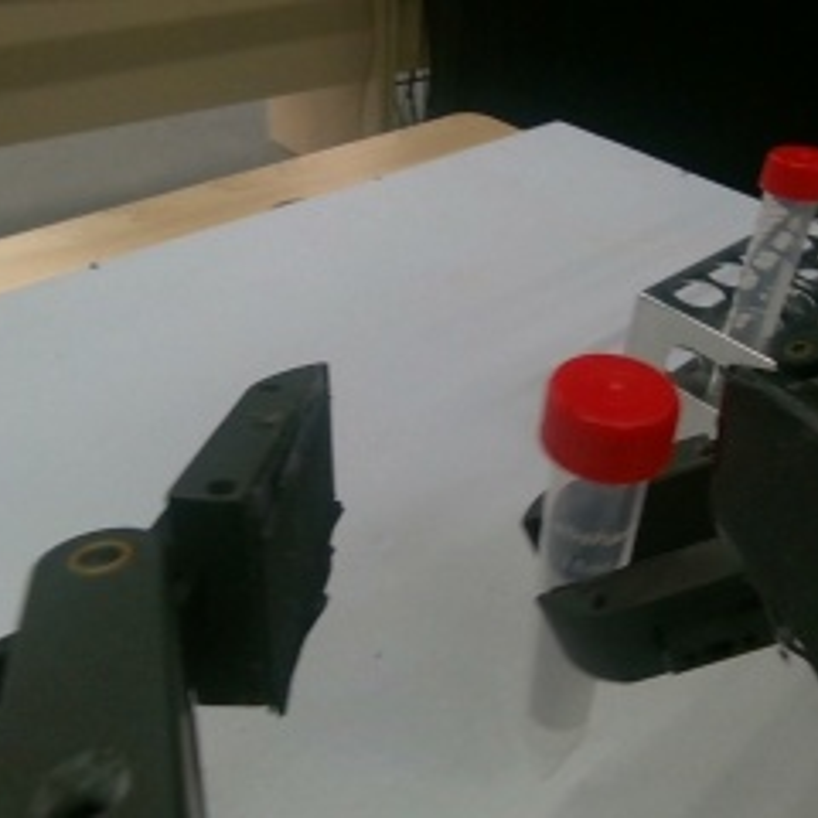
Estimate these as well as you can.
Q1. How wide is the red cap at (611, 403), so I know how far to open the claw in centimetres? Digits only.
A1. 1.9

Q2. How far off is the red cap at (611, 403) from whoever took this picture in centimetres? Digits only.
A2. 10.9

